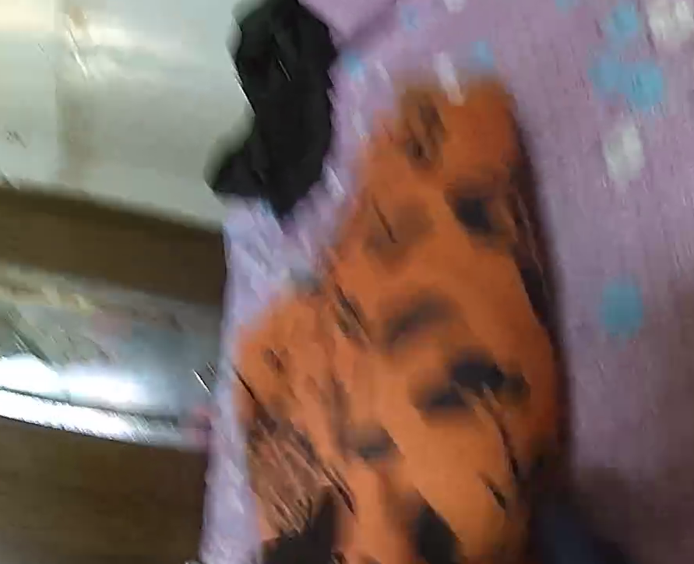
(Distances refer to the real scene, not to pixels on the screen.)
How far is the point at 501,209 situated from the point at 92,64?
1021 mm

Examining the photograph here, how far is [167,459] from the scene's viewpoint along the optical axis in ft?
3.612

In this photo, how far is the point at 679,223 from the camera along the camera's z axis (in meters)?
0.111

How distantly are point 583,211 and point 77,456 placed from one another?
1.220 m

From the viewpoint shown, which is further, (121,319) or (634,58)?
(121,319)

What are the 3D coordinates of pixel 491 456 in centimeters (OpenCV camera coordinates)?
(3.8, 4.6, 11.8)

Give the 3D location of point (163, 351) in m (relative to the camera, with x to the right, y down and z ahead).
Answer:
(-0.480, 0.161, 1.189)

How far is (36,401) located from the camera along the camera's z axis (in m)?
1.018

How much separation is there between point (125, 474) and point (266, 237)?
837 millimetres

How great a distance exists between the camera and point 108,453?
1.046 meters

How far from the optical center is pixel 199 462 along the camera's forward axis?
112.6cm

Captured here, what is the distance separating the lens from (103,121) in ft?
3.267

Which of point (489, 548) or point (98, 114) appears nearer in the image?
point (489, 548)

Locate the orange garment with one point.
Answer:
[431,381]

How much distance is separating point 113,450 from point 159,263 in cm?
47.8

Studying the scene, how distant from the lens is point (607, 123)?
0.470 feet

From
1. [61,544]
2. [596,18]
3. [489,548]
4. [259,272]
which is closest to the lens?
[489,548]

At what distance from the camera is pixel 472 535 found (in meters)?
0.110
